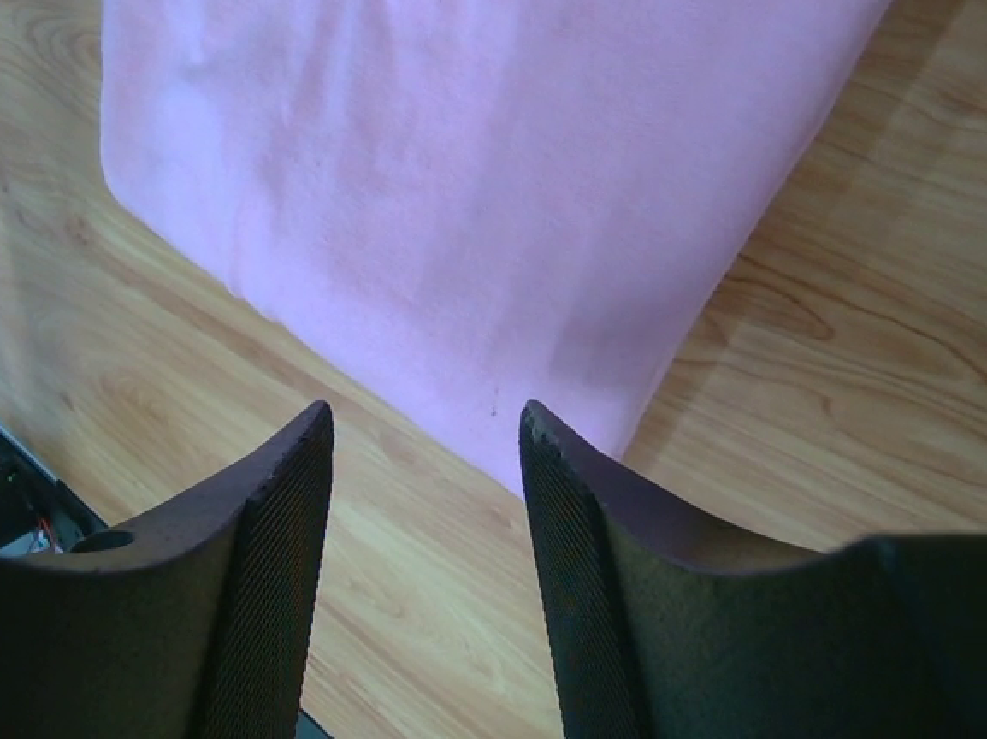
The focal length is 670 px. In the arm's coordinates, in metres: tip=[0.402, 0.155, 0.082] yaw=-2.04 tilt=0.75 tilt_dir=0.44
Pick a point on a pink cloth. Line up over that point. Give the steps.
Pink cloth: at (479, 149)
Where the gripper would land: (498, 364)
Error right in the image: about -0.012 m
Error up in the image: about 0.052 m
Image right, in the arm's axes = (cos(yaw), sin(yaw)) = (cos(-2.04), sin(-2.04)) = (-0.452, -0.892)
Image up, in the arm's axes = (-sin(yaw), cos(yaw)) = (0.892, -0.452)
Move = error right * image right + error up * image up = -0.012 * (-0.452, -0.892) + 0.052 * (0.892, -0.452) = (0.052, -0.013) m
Goal = tip + move = (0.402, 0.155) + (0.052, -0.013) = (0.454, 0.142) m
Length of the move = sqrt(0.052^2 + (-0.013)^2) = 0.054 m
Already lined up (within 0.02 m)? 0.054 >= 0.02, so no
